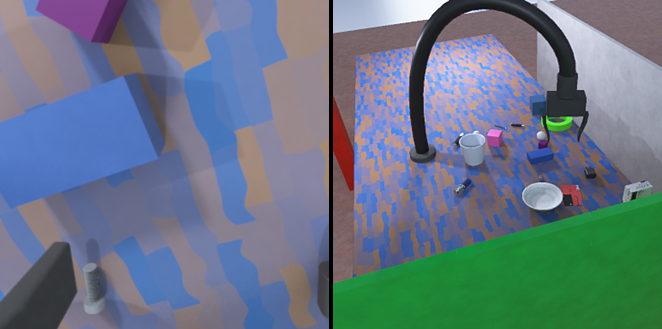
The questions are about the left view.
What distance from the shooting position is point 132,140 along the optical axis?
14.5cm

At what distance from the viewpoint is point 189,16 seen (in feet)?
0.479

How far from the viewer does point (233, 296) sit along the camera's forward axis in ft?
0.646

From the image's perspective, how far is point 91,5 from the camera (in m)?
0.129

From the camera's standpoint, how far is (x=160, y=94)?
0.527 ft

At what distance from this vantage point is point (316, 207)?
0.169m

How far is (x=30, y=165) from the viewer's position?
0.156m

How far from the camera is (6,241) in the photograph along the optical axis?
203 millimetres

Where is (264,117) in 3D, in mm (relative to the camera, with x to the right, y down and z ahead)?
(52, -25, 157)

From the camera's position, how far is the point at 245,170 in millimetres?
168
